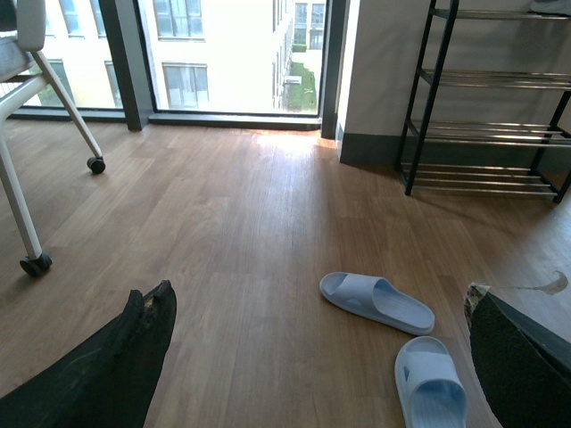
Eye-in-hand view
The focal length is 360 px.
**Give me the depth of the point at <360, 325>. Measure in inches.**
The camera is 28.3 in from the point at <360, 325>.

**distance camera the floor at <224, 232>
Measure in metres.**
0.974 m.

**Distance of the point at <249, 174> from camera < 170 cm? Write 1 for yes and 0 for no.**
1

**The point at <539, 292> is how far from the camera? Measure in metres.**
0.780 m from the camera.

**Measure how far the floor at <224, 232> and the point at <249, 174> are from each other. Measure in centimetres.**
I'd say 37.3 cm.

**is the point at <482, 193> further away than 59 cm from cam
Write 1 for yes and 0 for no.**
1

